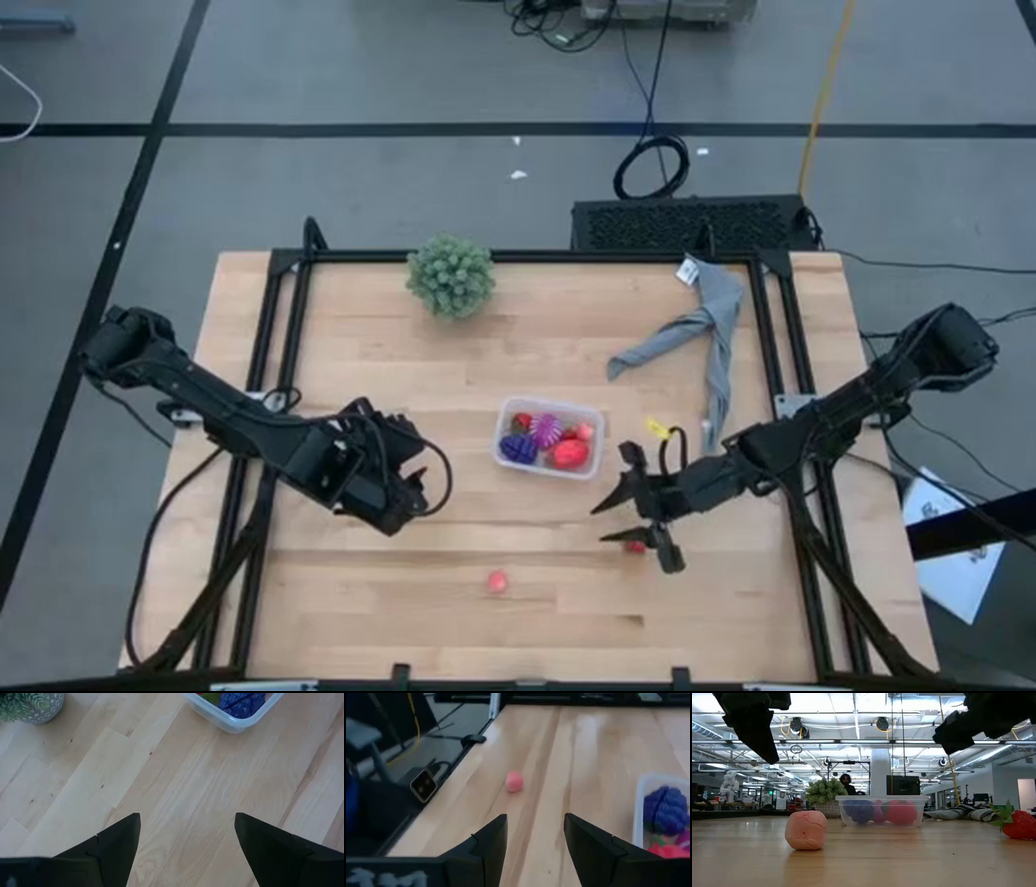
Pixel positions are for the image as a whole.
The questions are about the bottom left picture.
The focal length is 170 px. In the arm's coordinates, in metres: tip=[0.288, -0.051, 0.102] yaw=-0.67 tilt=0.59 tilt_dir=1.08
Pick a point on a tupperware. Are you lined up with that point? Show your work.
Tupperware: pixel (233, 712)
Going straight down, the gripper lands at: (192, 827)
Error right in the image ≈ 0.051 m
Error up in the image ≈ 0.126 m
Image right, in the arm's axes = (cos(yaw), sin(yaw)) = (cos(-0.67), sin(-0.67)) = (0.784, -0.621)
Image up, in the arm's axes = (-sin(yaw), cos(yaw)) = (0.621, 0.784)
Move = error right · image right + error up · image up = 0.051 · (0.784, -0.621) + 0.126 · (0.621, 0.784) = (0.118, 0.067) m
Goal = tip + move = (0.288, -0.051) + (0.118, 0.067) = (0.406, 0.016) m
Length of the move = √(0.118² + 0.067²) = 0.136 m
Lined up (within 0.02 m)? 0.136 ≥ 0.02, so no
